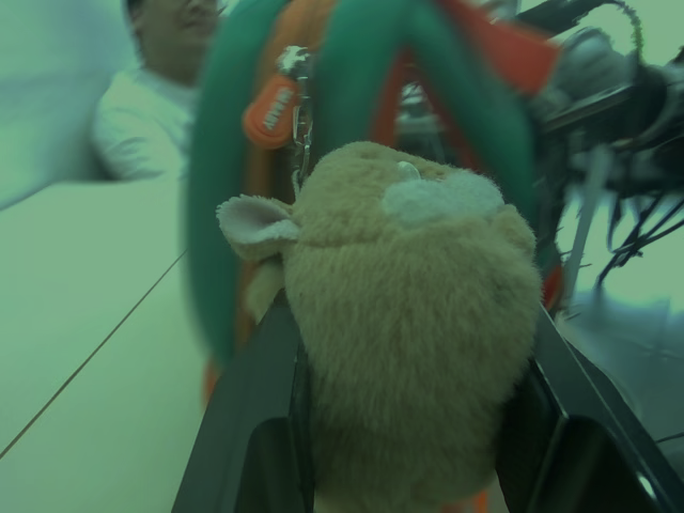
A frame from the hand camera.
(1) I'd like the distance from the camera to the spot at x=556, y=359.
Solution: 2.5 inches
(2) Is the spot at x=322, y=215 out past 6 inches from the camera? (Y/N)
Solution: N
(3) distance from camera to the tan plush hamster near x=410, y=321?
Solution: 2.4 inches
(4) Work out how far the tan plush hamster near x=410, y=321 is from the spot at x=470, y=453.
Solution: 1.0 inches
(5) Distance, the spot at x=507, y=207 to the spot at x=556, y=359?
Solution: 1.1 inches
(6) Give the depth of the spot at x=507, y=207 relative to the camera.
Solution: 3.0 inches
